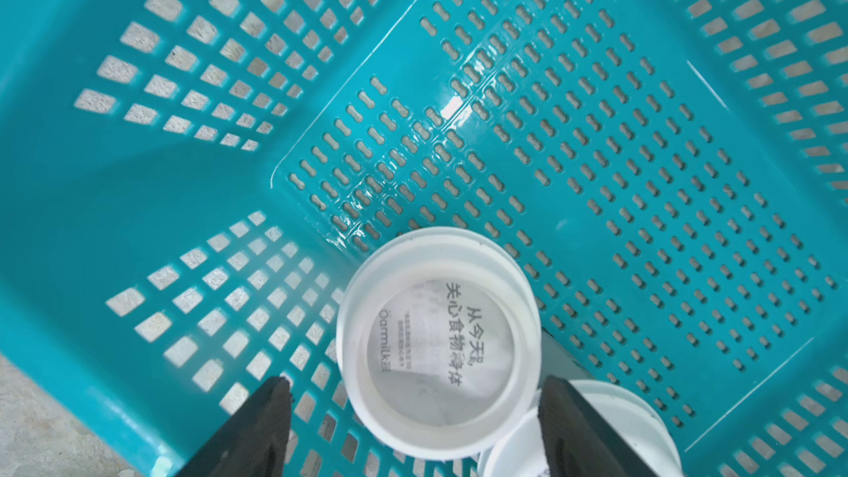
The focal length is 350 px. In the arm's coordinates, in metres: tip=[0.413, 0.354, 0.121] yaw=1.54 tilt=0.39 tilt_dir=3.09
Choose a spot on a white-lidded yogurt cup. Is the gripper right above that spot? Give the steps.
White-lidded yogurt cup: at (439, 344)
Spot straight below the gripper: (417, 348)
Offset right in the picture ≈ 0.007 m
Offset up in the picture ≈ 0.001 m
Picture right, in the arm's axes = (cos(yaw), sin(yaw)) = (cos(1.54), sin(1.54)) = (0.031, 1.000)
Picture up, in the arm's axes = (-sin(yaw), cos(yaw)) = (-1.000, 0.031)
Move = offset right · picture right + offset up · picture up = 0.007 · (0.031, 1.000) + 0.001 · (-1.000, 0.031) = (-0.001, 0.007) m
New position = tip + move = (0.413, 0.354) + (-0.001, 0.007) = (0.412, 0.361) m
Length of the move = √((-0.001)² + 0.007²) = 0.007 m
Lined up (within 0.02 m)? 0.007 < 0.02, so yes
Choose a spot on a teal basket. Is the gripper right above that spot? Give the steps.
Teal basket: at (65, 185)
Spot straight below the gripper: (417, 348)
Offset right in the picture ≈ -0.102 m
Offset up in the picture ≈ 0.051 m
Picture right, in the arm's axes = (cos(yaw), sin(yaw)) = (cos(1.54), sin(1.54)) = (0.031, 1.000)
Picture up, in the arm's axes = (-sin(yaw), cos(yaw)) = (-1.000, 0.031)
Move = offset right · picture right + offset up · picture up = -0.102 · (0.031, 1.000) + 0.051 · (-1.000, 0.031) = (-0.054, -0.100) m
New position = tip + move = (0.413, 0.354) + (-0.054, -0.100) = (0.359, 0.254) m
Length of the move = √((-0.054)² + (-0.100)²) = 0.114 m
Lined up (within 0.02 m)? 0.114 ≥ 0.02, so no
